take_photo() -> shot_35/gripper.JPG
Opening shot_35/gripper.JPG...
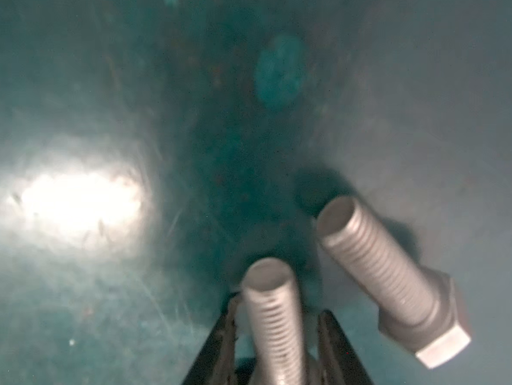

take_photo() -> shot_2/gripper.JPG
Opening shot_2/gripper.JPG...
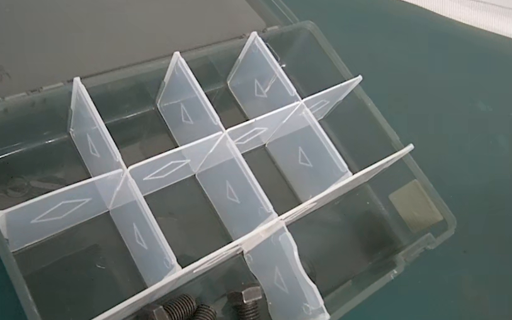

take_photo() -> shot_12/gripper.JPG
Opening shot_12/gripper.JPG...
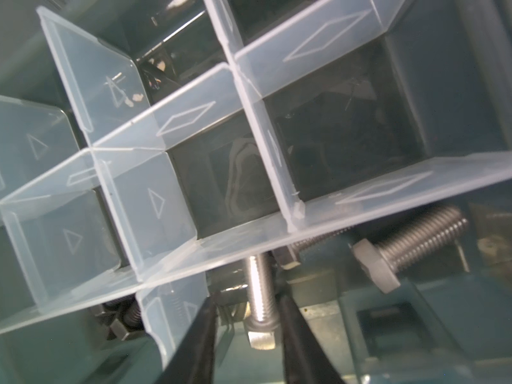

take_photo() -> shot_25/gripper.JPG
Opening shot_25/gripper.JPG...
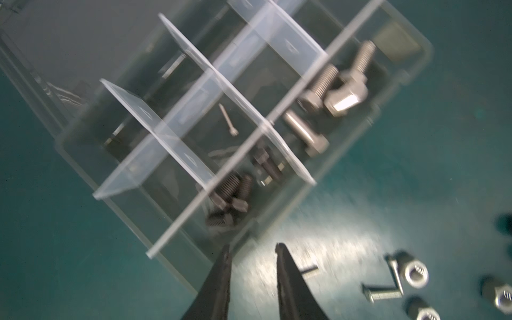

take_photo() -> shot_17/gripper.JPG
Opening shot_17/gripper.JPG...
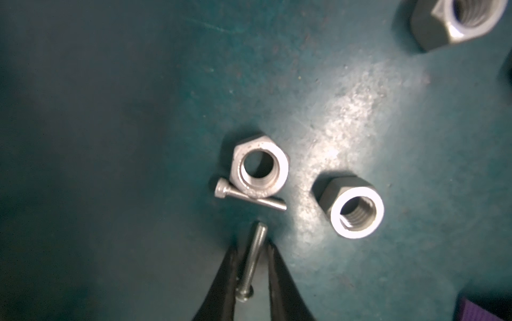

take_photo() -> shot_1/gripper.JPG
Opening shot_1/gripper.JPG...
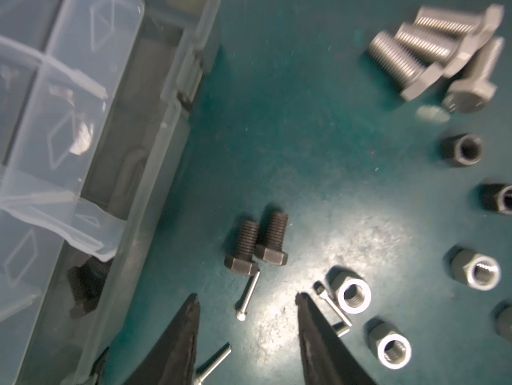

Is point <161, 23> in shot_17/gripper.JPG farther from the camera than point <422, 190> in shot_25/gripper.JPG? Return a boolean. false
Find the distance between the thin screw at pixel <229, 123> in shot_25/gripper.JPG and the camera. around 20.0 cm
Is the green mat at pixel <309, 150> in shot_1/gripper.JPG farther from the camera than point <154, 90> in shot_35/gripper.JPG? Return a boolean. true
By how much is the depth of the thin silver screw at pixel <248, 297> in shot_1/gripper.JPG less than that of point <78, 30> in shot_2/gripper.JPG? 16.5 cm
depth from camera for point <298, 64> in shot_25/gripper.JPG around 18.8 cm
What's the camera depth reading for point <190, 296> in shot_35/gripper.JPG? around 9.6 cm
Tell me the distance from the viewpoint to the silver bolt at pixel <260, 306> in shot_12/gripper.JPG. around 12.1 cm
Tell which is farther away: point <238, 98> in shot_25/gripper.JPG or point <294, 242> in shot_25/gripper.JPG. point <294, 242> in shot_25/gripper.JPG
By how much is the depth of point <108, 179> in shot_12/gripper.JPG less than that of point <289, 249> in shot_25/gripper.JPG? 10.4 cm
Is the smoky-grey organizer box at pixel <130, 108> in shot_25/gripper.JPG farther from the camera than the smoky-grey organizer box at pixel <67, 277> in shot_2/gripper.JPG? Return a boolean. false
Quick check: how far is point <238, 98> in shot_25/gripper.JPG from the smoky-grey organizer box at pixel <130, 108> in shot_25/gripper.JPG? around 9.2 cm
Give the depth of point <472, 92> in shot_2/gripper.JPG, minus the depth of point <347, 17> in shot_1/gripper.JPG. 36.9 cm
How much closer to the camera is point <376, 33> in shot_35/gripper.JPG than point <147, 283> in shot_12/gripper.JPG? 3.4 cm
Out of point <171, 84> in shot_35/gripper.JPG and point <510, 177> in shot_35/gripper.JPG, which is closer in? point <171, 84> in shot_35/gripper.JPG
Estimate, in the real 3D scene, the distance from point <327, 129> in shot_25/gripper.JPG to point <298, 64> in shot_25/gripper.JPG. around 7.2 cm
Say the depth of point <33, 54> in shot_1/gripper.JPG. around 10.4 cm
